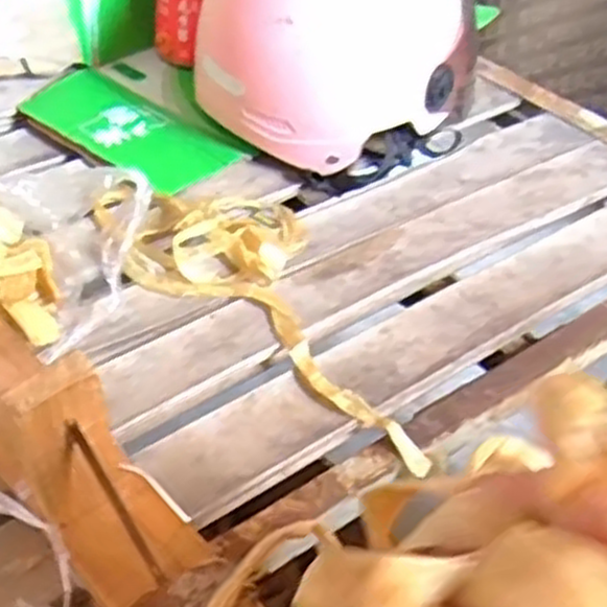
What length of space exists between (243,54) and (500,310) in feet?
0.915

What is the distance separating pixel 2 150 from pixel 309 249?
0.976 ft

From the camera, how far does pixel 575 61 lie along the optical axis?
1504 mm

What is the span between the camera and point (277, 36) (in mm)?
657

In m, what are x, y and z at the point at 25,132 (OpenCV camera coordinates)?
(-0.249, -0.154, 0.737)

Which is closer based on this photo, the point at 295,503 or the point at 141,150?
the point at 295,503

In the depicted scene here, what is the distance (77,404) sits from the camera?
37.7cm

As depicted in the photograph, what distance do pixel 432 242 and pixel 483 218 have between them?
0.204ft

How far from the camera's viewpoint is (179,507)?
45.6 centimetres

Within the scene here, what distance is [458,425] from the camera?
549 mm

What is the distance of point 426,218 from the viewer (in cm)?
69.2

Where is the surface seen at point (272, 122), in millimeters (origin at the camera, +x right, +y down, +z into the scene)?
(-27, -149, 698)

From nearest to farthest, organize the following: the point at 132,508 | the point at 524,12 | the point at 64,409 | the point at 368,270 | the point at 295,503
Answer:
the point at 64,409
the point at 132,508
the point at 295,503
the point at 368,270
the point at 524,12

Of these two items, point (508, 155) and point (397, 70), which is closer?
point (397, 70)

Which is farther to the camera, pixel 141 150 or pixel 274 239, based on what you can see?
pixel 141 150

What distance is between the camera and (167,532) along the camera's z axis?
0.428m

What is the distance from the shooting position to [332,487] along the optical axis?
492mm

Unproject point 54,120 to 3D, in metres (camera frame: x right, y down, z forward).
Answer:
(-0.219, -0.161, 0.726)

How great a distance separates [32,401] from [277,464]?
0.597 feet

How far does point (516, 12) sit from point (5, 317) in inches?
55.00

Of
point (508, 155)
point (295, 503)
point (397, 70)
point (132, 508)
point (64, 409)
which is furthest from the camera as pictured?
point (508, 155)

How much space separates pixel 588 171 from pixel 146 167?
15.36 inches

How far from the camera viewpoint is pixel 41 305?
1.868 feet
